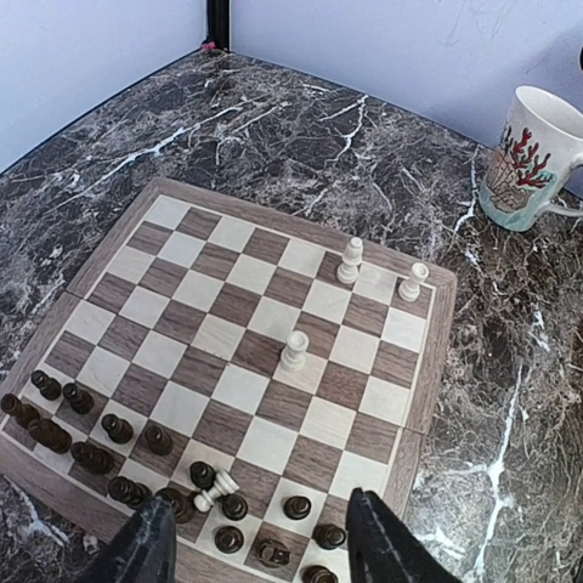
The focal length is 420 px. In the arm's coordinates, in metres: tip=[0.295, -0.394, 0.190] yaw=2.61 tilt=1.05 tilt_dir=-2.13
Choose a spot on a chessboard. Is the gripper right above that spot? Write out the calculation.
Chessboard: pixel (174, 321)
Where the gripper would land: (248, 538)
Gap right in the image ≈ -0.053 m
Gap up in the image ≈ 0.147 m
Image right, in the arm's axes = (cos(yaw), sin(yaw)) = (cos(2.61), sin(2.61)) = (-0.862, 0.507)
Image up, in the arm's axes = (-sin(yaw), cos(yaw)) = (-0.507, -0.862)
Move = gap right · image right + gap up · image up = -0.053 · (-0.862, 0.507) + 0.147 · (-0.507, -0.862) = (-0.029, -0.154) m
Target = tip + move = (0.295, -0.394) + (-0.029, -0.154) = (0.266, -0.548) m
Distance to move = √((-0.029)² + (-0.154)²) = 0.157 m
Lined up (within 0.02 m)? 0.157 ≥ 0.02, so no
